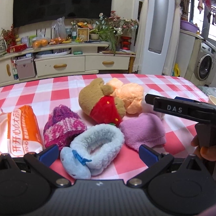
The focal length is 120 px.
What is the depth value of the purple knit hat near (63, 126) in mm?
Answer: 150 millimetres
Tell me the distance from the viewpoint to the red-checked tablecloth near (60, 93). [mm]
Answer: 314 millimetres
How far is the orange snack packet near (13, 131) from where the picture was taken in mm?
Answer: 115 millimetres
Between the spot at pixel (104, 10) and the pink cloth near (145, 131), what's closest to the camera?
Answer: The pink cloth near (145, 131)
Tell which is farther away: the orange plush near (129, 96) or the spot at pixel (193, 44).
Answer: The spot at pixel (193, 44)
